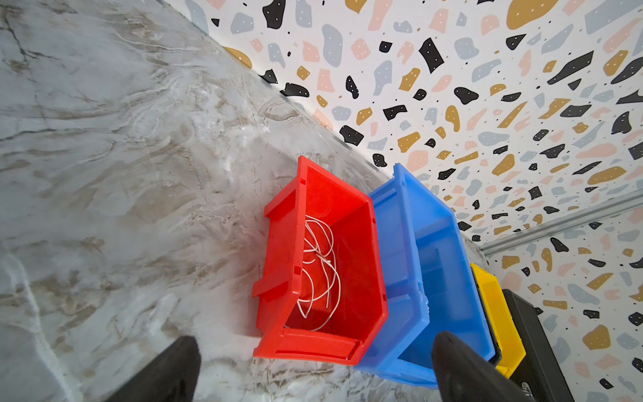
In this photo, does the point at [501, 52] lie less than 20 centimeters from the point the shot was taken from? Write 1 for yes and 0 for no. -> 0
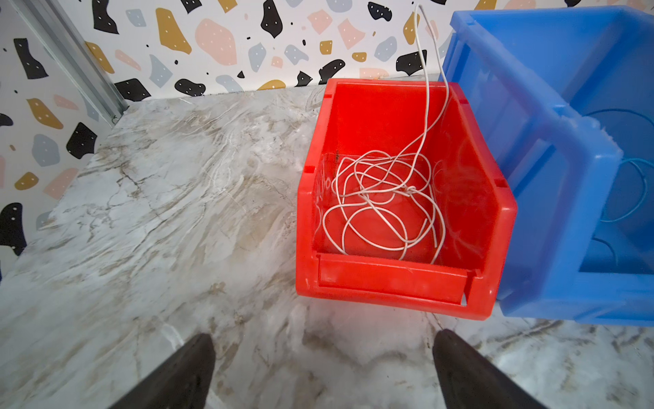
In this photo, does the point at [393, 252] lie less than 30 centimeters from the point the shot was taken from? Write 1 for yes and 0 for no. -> 1
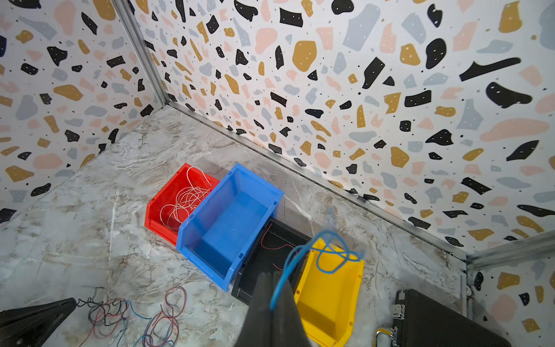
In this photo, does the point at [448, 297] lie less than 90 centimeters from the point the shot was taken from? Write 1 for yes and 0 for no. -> 1
